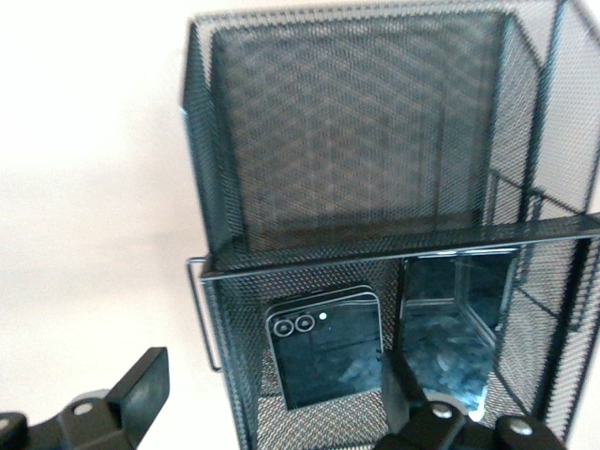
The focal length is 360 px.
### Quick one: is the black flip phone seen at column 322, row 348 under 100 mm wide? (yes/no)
Yes

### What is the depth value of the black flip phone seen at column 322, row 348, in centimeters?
I'd say 23.3 cm.

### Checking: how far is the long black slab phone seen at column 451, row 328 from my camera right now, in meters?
Depth: 0.240 m.

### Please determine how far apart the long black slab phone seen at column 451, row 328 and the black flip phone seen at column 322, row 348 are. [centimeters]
Close to 8.7 cm.

